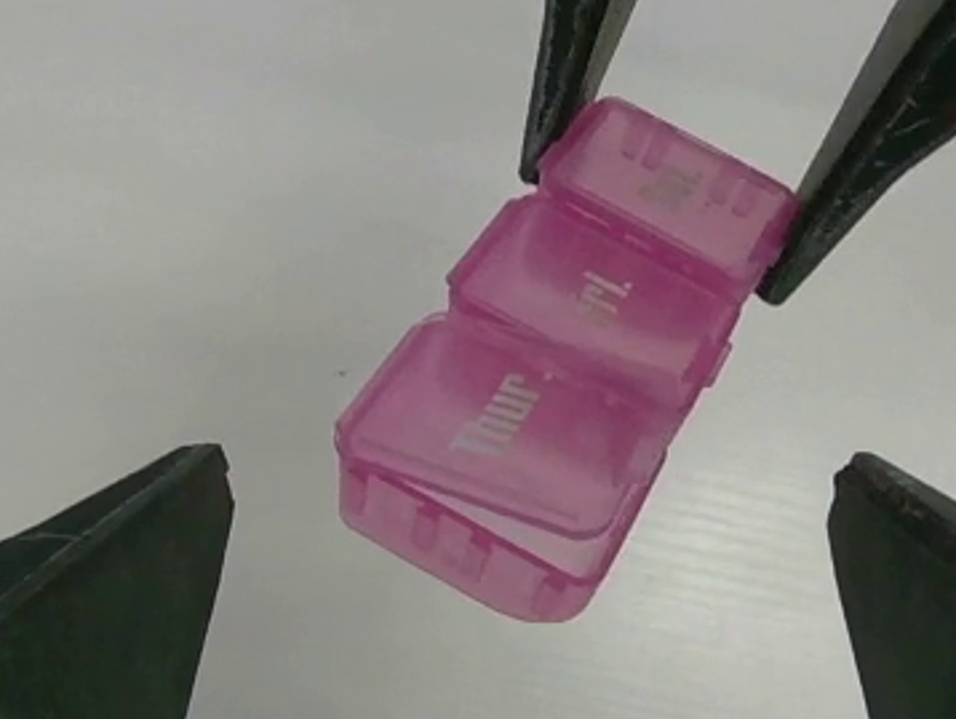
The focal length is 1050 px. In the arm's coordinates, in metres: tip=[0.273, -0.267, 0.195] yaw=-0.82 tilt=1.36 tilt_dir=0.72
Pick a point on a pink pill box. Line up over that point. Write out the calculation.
Pink pill box: pixel (506, 439)
Going straight down, the gripper lands at: (522, 480)
Offset right in the picture ≈ -0.004 m
Offset up in the picture ≈ 0.000 m
Picture right, in the arm's axes = (cos(yaw), sin(yaw)) = (cos(-0.82), sin(-0.82)) = (0.682, -0.731)
Picture up, in the arm's axes = (-sin(yaw), cos(yaw)) = (0.731, 0.682)
Move = offset right × picture right + offset up × picture up = -0.004 × (0.682, -0.731) + 0.000 × (0.731, 0.682) = (-0.003, 0.003) m
New position = tip + move = (0.273, -0.267) + (-0.003, 0.003) = (0.270, -0.264) m
Length of the move = √((-0.003)² + 0.003²) = 0.004 m
Lined up before the move (within 0.02 m)? 0.004 < 0.02, so yes
